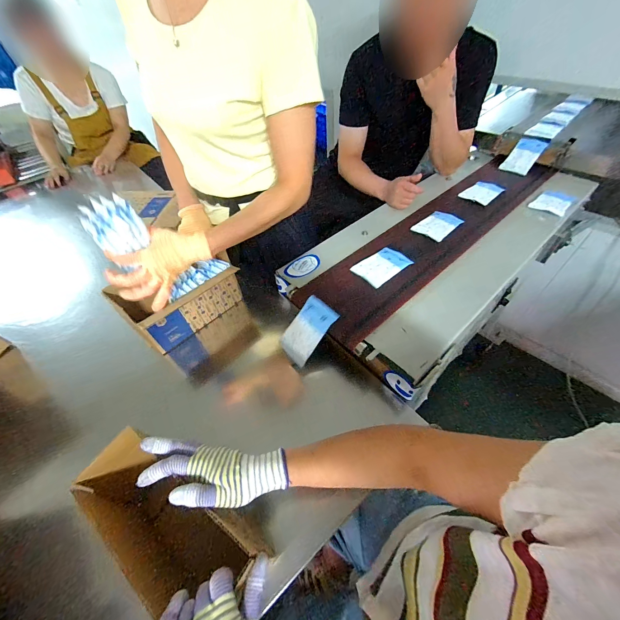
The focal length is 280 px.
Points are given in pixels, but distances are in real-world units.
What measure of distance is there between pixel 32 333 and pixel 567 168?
1.698m

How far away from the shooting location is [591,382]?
4.589 feet

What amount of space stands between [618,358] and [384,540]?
141.5cm

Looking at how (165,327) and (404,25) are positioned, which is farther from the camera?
(404,25)

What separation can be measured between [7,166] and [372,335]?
1926mm

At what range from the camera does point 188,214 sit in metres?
0.686

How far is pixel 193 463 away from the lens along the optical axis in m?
0.360

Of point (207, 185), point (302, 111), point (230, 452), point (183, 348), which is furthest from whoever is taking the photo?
point (183, 348)

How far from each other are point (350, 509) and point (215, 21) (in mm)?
840

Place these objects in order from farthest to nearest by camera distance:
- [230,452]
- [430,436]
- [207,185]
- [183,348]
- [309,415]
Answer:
1. [309,415]
2. [183,348]
3. [207,185]
4. [230,452]
5. [430,436]

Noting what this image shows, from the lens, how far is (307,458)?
389 mm

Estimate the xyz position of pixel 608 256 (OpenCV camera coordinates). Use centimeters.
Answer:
(105.0, -18.8, 99.1)

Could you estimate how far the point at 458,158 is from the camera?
0.901 metres

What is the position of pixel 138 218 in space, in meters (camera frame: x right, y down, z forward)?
(-0.272, -0.145, 0.445)

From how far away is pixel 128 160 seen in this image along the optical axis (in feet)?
5.011

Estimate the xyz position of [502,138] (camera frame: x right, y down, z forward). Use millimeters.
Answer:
(698, -624, 1023)

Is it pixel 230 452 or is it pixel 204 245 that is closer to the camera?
pixel 230 452

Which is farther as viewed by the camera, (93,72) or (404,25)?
(93,72)

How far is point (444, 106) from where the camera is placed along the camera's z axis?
75.9 cm

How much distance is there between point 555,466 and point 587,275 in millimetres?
1302

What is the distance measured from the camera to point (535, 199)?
32.92 inches

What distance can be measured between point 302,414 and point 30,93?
1976 millimetres

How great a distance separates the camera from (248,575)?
301 mm
